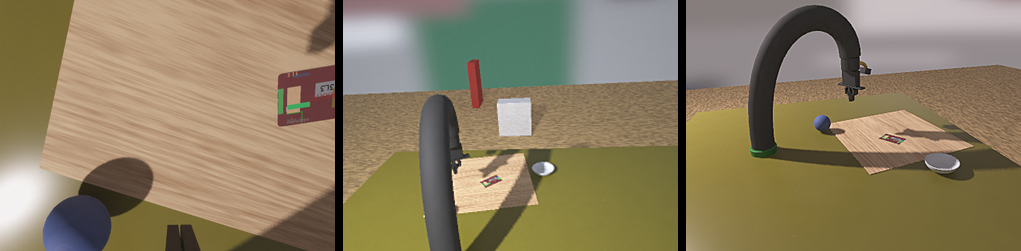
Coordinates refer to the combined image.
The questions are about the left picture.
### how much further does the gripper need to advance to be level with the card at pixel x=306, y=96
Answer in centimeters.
12.7cm

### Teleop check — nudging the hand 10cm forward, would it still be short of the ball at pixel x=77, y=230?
nope

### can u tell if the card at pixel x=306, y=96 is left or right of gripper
right

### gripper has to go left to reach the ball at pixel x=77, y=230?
yep

